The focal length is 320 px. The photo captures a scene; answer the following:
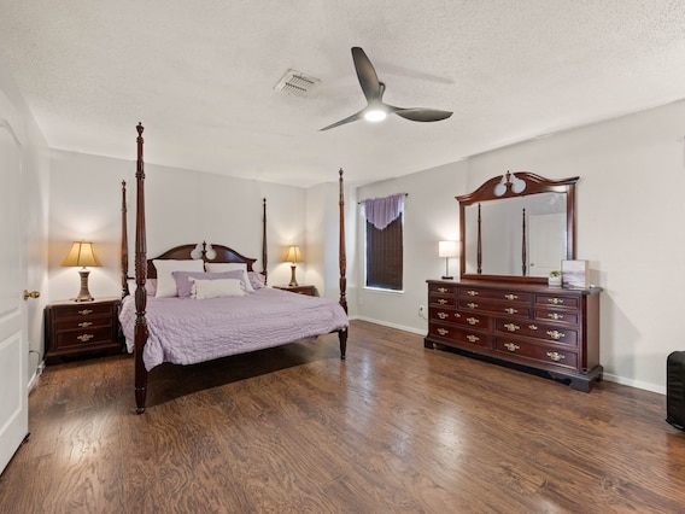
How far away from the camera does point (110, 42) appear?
1.99m

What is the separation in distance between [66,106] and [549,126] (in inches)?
180

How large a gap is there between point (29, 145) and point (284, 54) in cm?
253

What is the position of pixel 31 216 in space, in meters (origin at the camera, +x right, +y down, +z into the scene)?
(-2.88, -0.38, 2.94)

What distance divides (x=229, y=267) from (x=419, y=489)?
3977mm

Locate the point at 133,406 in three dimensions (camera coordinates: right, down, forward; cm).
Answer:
(-168, 119, 257)

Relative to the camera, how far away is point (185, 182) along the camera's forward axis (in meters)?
4.85

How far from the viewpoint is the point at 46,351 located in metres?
3.50

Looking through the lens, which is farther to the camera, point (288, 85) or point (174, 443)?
point (288, 85)

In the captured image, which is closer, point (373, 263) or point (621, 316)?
point (621, 316)

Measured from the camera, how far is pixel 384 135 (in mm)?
3550

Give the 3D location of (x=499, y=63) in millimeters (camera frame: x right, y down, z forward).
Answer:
(1080, -1331, 2233)

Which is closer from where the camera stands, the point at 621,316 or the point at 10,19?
the point at 10,19

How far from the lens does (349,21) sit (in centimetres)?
182

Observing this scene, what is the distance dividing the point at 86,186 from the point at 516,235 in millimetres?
5438

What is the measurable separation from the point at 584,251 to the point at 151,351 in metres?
4.17

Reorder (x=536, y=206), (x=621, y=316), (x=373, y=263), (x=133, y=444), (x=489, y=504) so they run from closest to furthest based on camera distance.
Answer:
(x=489, y=504) → (x=133, y=444) → (x=621, y=316) → (x=536, y=206) → (x=373, y=263)

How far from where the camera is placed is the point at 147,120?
309 centimetres

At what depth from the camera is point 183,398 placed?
2722mm

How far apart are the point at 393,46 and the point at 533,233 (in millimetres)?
2764

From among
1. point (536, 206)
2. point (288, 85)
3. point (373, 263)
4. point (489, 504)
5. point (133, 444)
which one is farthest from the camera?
point (373, 263)

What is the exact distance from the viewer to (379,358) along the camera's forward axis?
3791mm

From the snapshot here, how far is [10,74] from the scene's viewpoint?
7.48 ft
